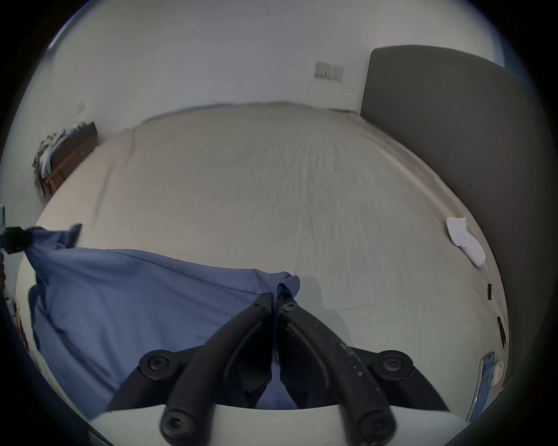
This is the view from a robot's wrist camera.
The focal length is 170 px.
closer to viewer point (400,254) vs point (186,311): point (186,311)
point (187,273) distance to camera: 16.9 centimeters
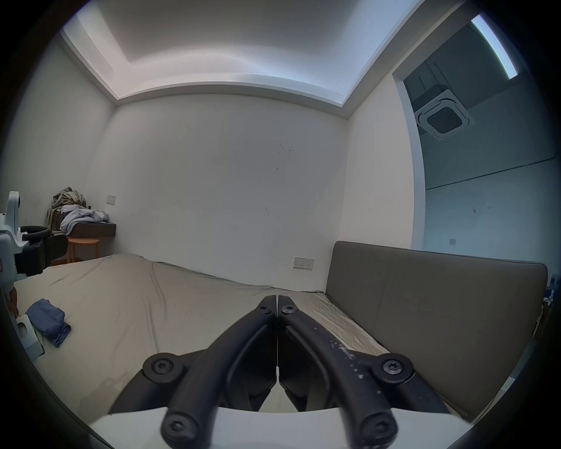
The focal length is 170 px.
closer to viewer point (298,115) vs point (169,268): point (169,268)
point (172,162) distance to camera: 130.4 centimeters
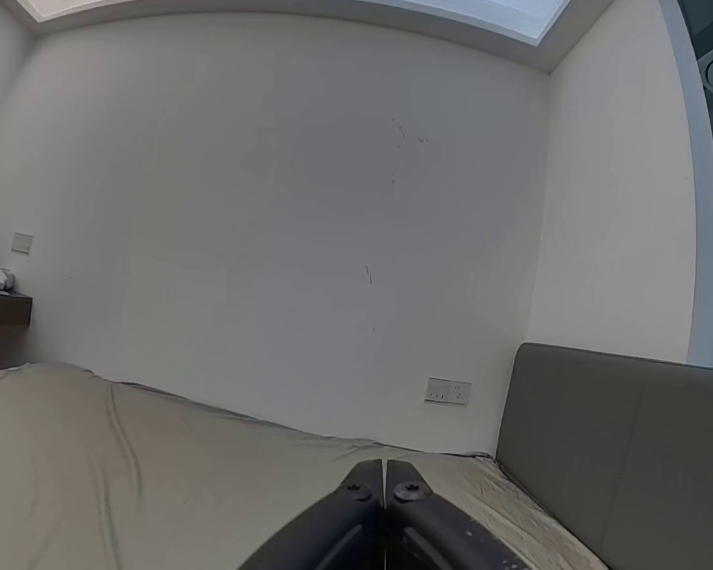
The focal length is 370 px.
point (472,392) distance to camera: 137.7 centimeters
